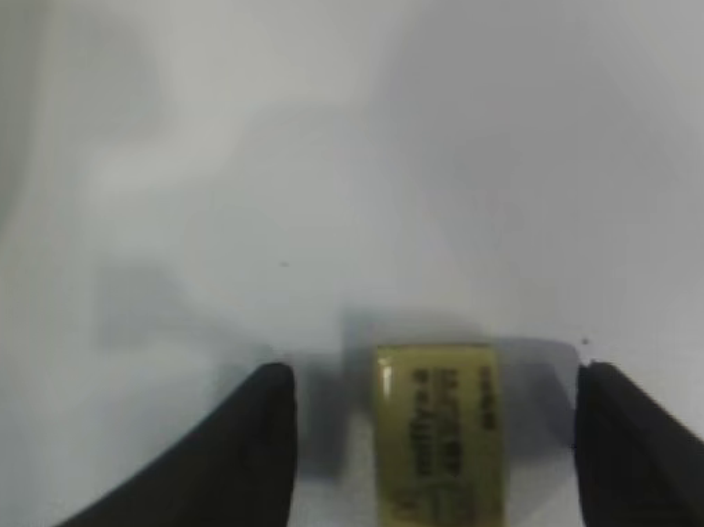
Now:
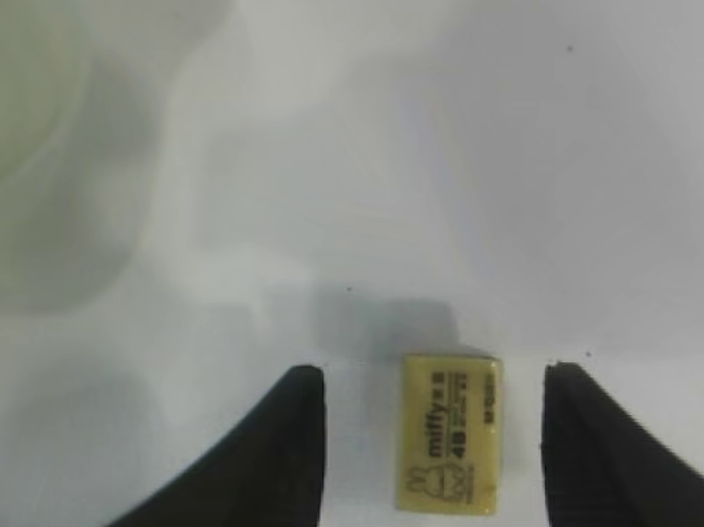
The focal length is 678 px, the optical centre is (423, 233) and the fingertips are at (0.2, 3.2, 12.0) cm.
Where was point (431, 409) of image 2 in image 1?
[415, 416]
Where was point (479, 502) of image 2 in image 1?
out of view
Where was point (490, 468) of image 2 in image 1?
[495, 484]
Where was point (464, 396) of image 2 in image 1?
[454, 397]
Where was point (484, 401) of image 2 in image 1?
[481, 402]
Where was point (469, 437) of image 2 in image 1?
[466, 448]
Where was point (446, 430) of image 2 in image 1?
[436, 441]
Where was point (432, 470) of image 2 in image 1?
[423, 493]
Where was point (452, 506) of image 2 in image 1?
out of view
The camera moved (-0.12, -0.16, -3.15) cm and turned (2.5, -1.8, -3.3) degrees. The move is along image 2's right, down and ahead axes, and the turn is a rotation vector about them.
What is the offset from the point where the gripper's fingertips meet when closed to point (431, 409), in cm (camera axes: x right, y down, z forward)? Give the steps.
Match in image 1: (415, 416)
Lens distortion: small
Corrected for the turn = (415, 416) rotated by (-2.5, 1.8, 3.3) degrees = (425, 448)
Shift in y = 448 - 409 = 39 px
Pixels from centre = 448 - 233 = 215 px
Depth = (focal length * move down - pixels from centre * move ahead) / shift = (678 * (-0.16) - 215 * (-3.15)) / 39 = (-108.48 - (-677.25)) / 39 = 568.77 / 39 = 14.6 cm
Right of the camera = (x - centre x) * depth / focal length = (431 - 423) * 14.6 / 678 = 0.2 cm
Down from the camera = (y - centre y) * depth / focal length = (409 - 233) * 14.6 / 678 = 3.8 cm
Offset = (right, down, depth) - fingertips = (0.2, 3.8, 14.6) - (0.2, 3.2, 12.0) = (0.0, 0.6, 2.6) cm
Between the fingers? no
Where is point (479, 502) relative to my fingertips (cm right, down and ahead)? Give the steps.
Match in image 1: out of view, so can't triangulate
Depth by eye ≈ 14.1 cm
Right of the camera = (x - centre x) * depth / focal length = (479 - 423) * 14.1 / 678 = 1.2 cm
Down from the camera = (y - centre y) * depth / focal length = (502 - 233) * 14.1 / 678 = 5.6 cm
Offset = (right, down, depth) - fingertips = (1.2, 5.6, 14.1) - (0.2, 3.2, 12.0) = (1.0, 2.4, 2.1) cm
Between the fingers? no
